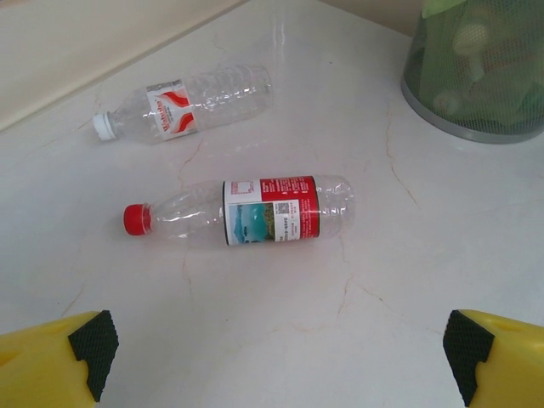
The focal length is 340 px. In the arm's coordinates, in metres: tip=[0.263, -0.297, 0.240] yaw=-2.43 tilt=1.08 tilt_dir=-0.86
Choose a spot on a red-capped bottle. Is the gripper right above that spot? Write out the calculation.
Red-capped bottle: pixel (268, 210)
Going straight down, the gripper lands at: (278, 406)
Error right in the picture ≈ -0.008 m
Error up in the picture ≈ 0.155 m
Picture right, in the arm's axes = (cos(yaw), sin(yaw)) = (cos(-2.43), sin(-2.43)) = (-0.757, -0.653)
Picture up, in the arm's axes = (-sin(yaw), cos(yaw)) = (0.653, -0.757)
Move = error right · picture right + error up · picture up = -0.008 · (-0.757, -0.653) + 0.155 · (0.653, -0.757) = (0.107, -0.112) m
Target = tip + move = (0.263, -0.297) + (0.107, -0.112) = (0.370, -0.409) m
Length of the move = √(0.107² + (-0.112)²) = 0.155 m
Lined up (within 0.02 m)? 0.155 ≥ 0.02, so no
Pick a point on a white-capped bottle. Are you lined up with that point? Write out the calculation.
White-capped bottle: pixel (183, 100)
Going straight down, the gripper lands at: (278, 406)
Error right in the picture ≈ -0.112 m
Error up in the picture ≈ 0.312 m
Picture right, in the arm's axes = (cos(yaw), sin(yaw)) = (cos(-2.43), sin(-2.43)) = (-0.757, -0.653)
Picture up, in the arm's axes = (-sin(yaw), cos(yaw)) = (0.653, -0.757)
Move = error right · picture right + error up · picture up = -0.112 · (-0.757, -0.653) + 0.312 · (0.653, -0.757) = (0.289, -0.163) m
Target = tip + move = (0.263, -0.297) + (0.289, -0.163) = (0.552, -0.460) m
Length of the move = √(0.289² + (-0.163)²) = 0.332 m
Lined up (within 0.02 m)? 0.332 ≥ 0.02, so no
